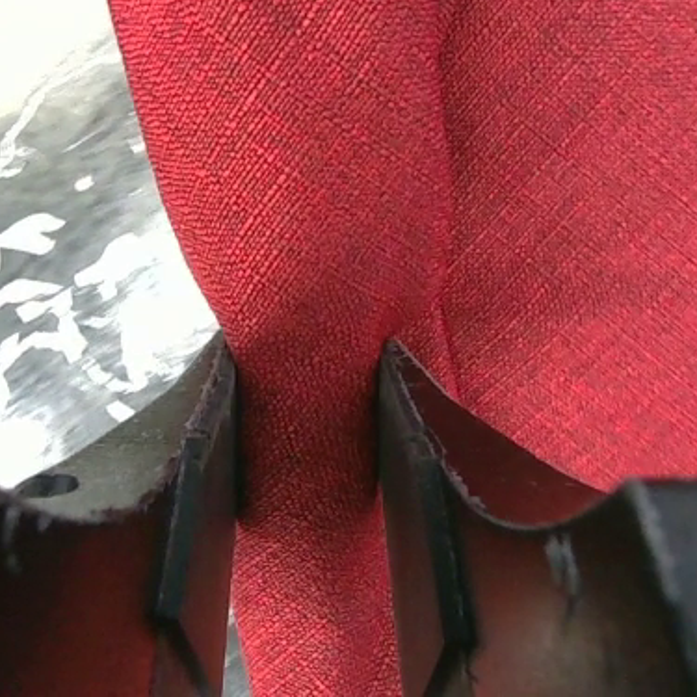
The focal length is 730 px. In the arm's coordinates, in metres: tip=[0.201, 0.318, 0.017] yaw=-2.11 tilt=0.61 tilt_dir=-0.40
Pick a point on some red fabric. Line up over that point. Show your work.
Red fabric: pixel (532, 101)
Going straight down, the gripper lands at: (311, 353)
Offset right in the image ≈ 0.042 m
Offset up in the image ≈ 0.051 m
Image right, in the arm's axes = (cos(yaw), sin(yaw)) = (cos(-2.11), sin(-2.11)) = (-0.513, -0.858)
Image up, in the arm's axes = (-sin(yaw), cos(yaw)) = (0.858, -0.513)
Move = offset right × image right + offset up × image up = 0.042 × (-0.513, -0.858) + 0.051 × (0.858, -0.513) = (0.022, -0.062) m
Goal = tip + move = (0.201, 0.318) + (0.022, -0.062) = (0.223, 0.256) m
Length of the move = √(0.022² + (-0.062)²) = 0.066 m
Lined up before the move (within 0.02 m)? 0.066 ≥ 0.02, so no
